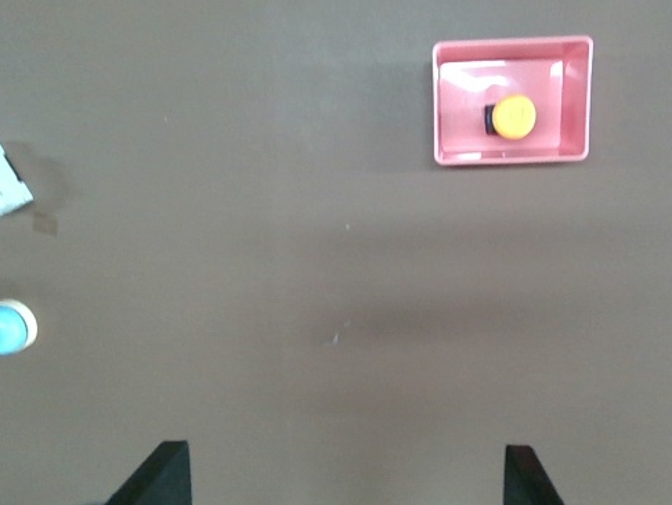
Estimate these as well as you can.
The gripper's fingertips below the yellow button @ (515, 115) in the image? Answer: yes
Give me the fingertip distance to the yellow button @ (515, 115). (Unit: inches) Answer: 15.6
